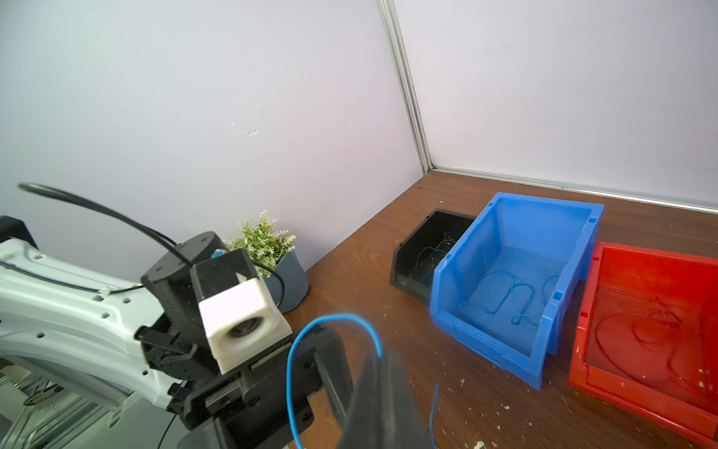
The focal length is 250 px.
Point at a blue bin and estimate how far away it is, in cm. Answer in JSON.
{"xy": [507, 276], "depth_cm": 46.5}
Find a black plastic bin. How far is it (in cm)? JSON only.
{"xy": [422, 250], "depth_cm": 55.7}
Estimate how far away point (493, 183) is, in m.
0.714
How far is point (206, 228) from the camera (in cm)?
58.6
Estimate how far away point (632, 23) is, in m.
0.384
